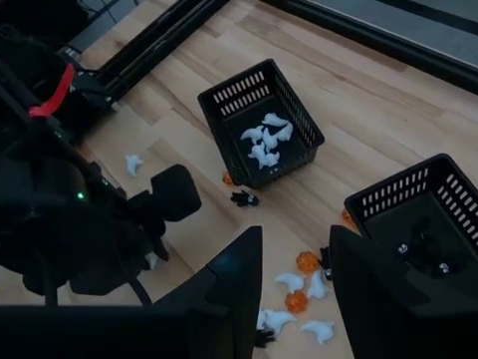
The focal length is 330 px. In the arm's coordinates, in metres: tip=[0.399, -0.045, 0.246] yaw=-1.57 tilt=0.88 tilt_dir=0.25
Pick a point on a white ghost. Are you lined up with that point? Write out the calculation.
White ghost: at (320, 327)
Spot straight below the gripper: (346, 313)
Gap right in the image ≈ -0.026 m
Gap up in the image ≈ -0.013 m
Image right, in the arm's axes = (cos(yaw), sin(yaw)) = (cos(-1.57), sin(-1.57)) = (0.001, -1.000)
Image up, in the arm's axes = (-sin(yaw), cos(yaw)) = (1.000, 0.001)
Move = gap right · image right + gap up · image up = -0.026 · (0.001, -1.000) + (-0.013) · (1.000, 0.001) = (-0.013, 0.026) m
Goal = tip + move = (0.399, -0.045) + (-0.013, 0.026) = (0.386, -0.019) m
Distance to move = √((-0.013)² + 0.026²) = 0.029 m
Lined up (within 0.02 m)? 0.029 ≥ 0.02, so no
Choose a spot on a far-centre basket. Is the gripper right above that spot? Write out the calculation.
Far-centre basket: at (256, 94)
Spot straight below the gripper: (346, 313)
Gap right in the image ≈ -0.093 m
Gap up in the image ≈ 0.290 m
Image right, in the arm's axes = (cos(yaw), sin(yaw)) = (cos(-1.57), sin(-1.57)) = (0.001, -1.000)
Image up, in the arm's axes = (-sin(yaw), cos(yaw)) = (1.000, 0.001)
Move = gap right · image right + gap up · image up = -0.093 · (0.001, -1.000) + 0.290 · (1.000, 0.001) = (0.290, 0.093) m
Goal = tip + move = (0.399, -0.045) + (0.290, 0.093) = (0.689, 0.048) m
Distance to move = √(0.290² + 0.093²) = 0.305 m
Lined up (within 0.02 m)? 0.305 ≥ 0.02, so no
